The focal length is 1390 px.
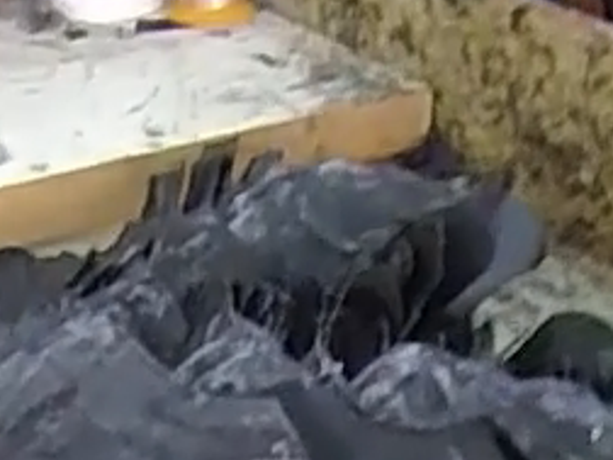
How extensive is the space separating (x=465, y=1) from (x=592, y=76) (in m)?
0.099

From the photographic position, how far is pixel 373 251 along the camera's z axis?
2.001 feet

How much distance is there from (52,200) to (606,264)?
289mm

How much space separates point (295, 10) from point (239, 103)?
15.3 cm

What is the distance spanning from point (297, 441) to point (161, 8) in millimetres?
590

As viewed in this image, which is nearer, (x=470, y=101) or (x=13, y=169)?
(x=13, y=169)

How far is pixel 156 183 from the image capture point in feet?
2.253

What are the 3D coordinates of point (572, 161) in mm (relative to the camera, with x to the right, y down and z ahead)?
(138, -36, 740)

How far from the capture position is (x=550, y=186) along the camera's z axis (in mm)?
760

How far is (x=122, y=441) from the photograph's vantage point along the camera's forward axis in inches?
17.37

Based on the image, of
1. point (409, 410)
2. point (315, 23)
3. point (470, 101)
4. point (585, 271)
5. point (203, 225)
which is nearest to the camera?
point (409, 410)

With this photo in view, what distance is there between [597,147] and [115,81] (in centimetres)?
29.7

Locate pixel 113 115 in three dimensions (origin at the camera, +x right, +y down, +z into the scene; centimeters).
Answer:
(-11.3, -6.7, 80.4)

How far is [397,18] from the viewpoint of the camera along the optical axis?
83.6 cm

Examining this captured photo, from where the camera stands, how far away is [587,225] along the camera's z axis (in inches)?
29.18

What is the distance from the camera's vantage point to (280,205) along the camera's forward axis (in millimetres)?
631

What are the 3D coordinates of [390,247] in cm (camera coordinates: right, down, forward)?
(3.5, 0.7, 59.9)

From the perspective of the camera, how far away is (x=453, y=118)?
32.52 inches

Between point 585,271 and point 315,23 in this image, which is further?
point 315,23

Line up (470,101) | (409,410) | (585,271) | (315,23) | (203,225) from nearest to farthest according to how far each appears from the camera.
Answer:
(409,410)
(203,225)
(585,271)
(470,101)
(315,23)

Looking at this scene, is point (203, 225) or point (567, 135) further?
point (567, 135)

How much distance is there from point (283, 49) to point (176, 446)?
49.2 cm

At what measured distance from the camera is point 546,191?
0.763m
